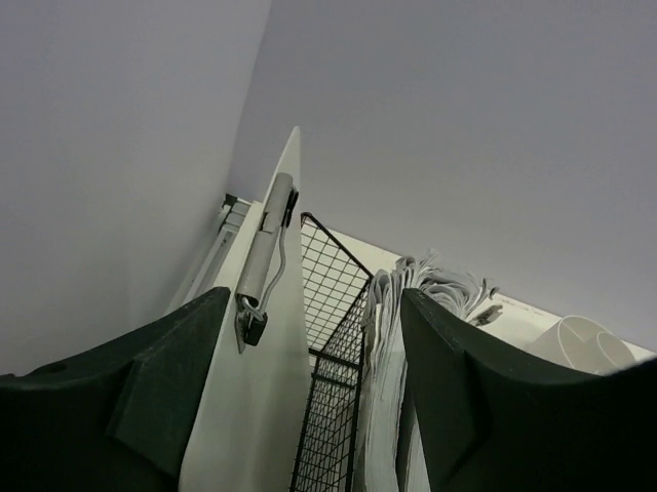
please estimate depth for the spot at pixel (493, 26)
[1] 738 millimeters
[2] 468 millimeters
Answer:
[2] 468 millimeters
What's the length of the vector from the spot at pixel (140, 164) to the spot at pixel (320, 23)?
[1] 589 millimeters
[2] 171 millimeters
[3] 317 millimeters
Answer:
[3] 317 millimeters
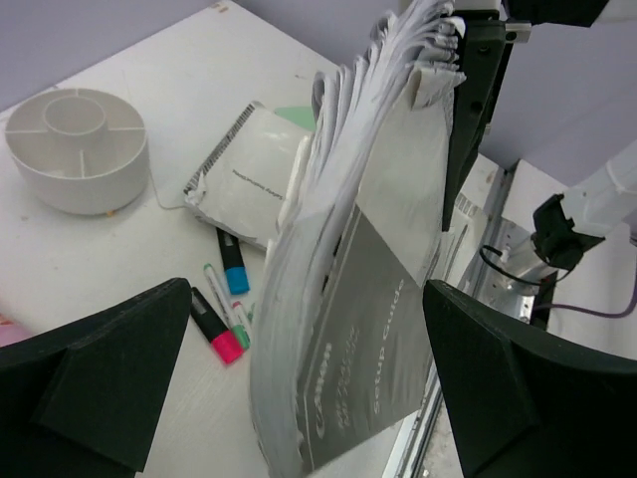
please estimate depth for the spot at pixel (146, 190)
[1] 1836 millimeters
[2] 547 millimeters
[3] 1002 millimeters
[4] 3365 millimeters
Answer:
[2] 547 millimeters
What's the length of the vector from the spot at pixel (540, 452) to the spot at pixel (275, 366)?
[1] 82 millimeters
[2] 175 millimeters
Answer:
[1] 82 millimeters
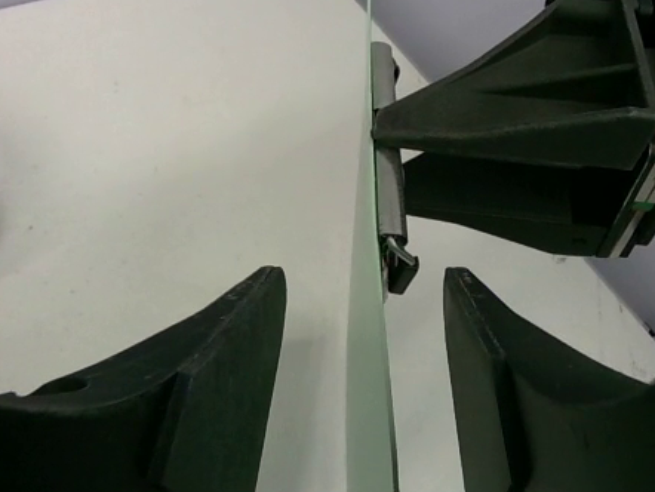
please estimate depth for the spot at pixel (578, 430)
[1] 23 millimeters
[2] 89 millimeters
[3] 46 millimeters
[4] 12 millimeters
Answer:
[3] 46 millimeters
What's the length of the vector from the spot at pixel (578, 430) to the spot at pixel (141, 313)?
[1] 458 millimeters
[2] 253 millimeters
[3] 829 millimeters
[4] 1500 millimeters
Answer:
[1] 458 millimeters
